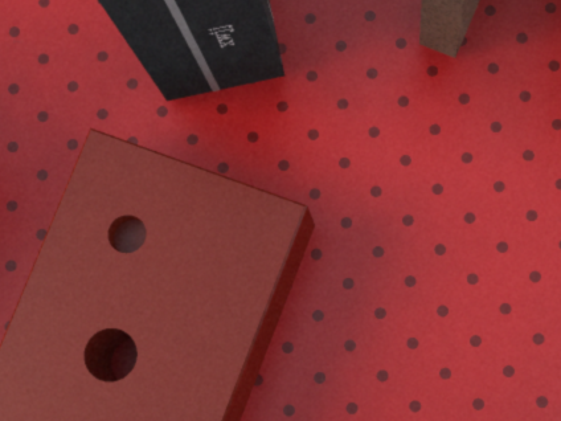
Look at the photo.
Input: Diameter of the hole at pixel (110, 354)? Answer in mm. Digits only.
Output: 11
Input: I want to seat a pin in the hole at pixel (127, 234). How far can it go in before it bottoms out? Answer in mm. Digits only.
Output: 5
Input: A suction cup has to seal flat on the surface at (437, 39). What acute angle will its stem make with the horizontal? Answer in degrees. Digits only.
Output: 0
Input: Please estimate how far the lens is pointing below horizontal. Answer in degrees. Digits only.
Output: 75
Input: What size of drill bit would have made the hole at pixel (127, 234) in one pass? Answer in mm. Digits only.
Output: 8
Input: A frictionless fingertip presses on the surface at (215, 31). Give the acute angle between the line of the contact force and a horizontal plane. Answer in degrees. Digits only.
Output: 0
